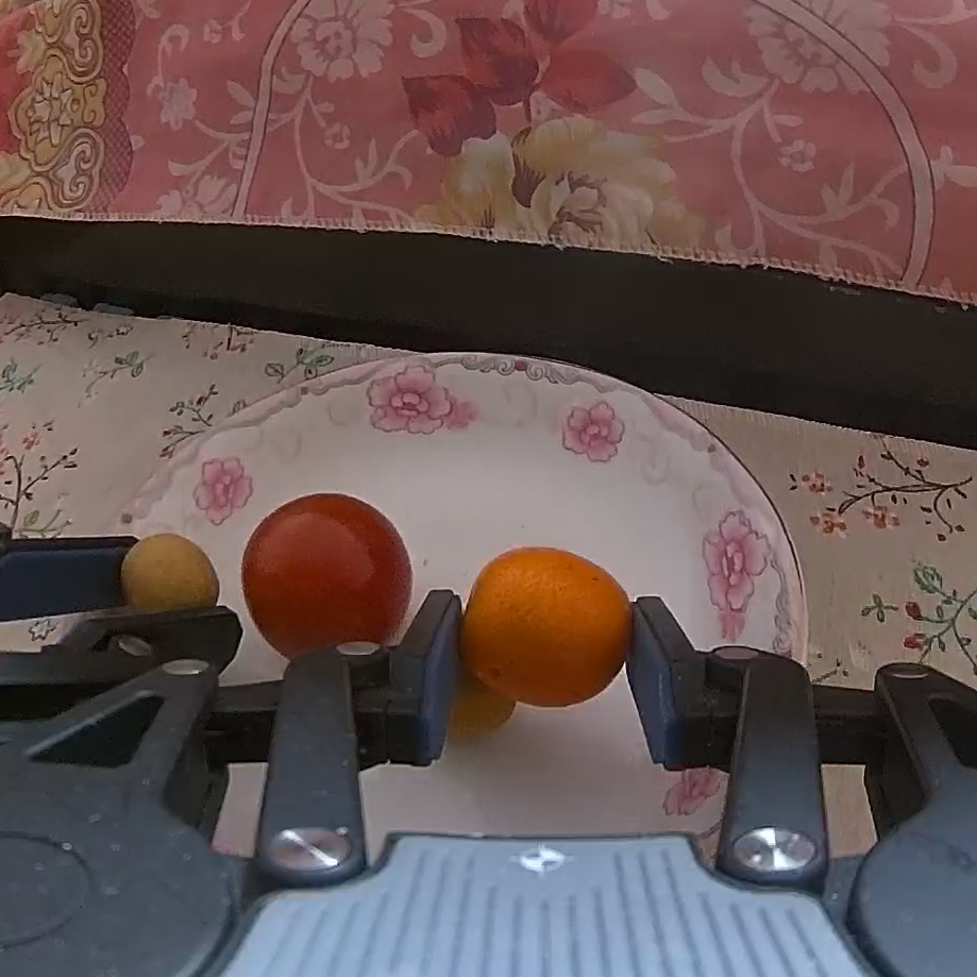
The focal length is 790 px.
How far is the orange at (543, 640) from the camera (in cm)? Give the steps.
Real size ≈ 2.8 cm
Opposite edges: (529, 705), (564, 550)
Size in pixels = sqrt((564 - 529)^2 + (705 - 550)^2) = 159 px
Distance = focal length * real size / size in pixels = 790 * 2.8 / 159 = 13.9 cm
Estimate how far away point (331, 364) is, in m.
0.299
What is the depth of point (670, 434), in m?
0.215
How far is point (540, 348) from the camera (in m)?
0.280
